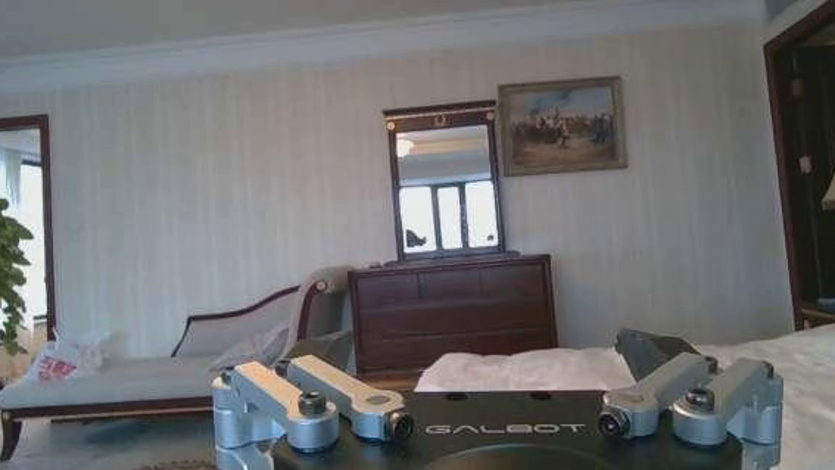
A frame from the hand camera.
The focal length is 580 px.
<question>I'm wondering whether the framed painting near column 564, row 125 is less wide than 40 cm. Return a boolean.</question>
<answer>false</answer>
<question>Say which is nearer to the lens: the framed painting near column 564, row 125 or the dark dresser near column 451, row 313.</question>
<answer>Going with the dark dresser.</answer>
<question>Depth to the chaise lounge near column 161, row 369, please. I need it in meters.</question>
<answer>I'd estimate 3.275 m.</answer>
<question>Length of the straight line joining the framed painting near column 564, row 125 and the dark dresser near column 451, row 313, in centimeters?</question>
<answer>143.0 cm</answer>
